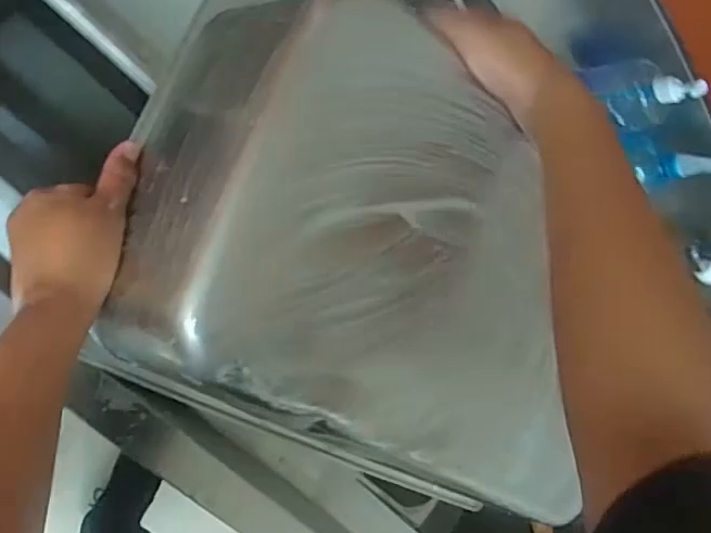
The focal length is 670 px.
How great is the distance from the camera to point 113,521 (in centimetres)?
106.0

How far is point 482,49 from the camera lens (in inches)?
16.85

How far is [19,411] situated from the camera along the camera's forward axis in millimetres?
302

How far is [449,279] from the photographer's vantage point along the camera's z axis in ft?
1.467

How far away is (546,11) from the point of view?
72.6cm

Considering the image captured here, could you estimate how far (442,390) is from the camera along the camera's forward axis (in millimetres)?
457

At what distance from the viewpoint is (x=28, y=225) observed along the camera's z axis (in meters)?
0.388

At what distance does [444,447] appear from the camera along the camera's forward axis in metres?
0.467

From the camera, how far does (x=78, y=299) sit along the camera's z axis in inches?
14.94
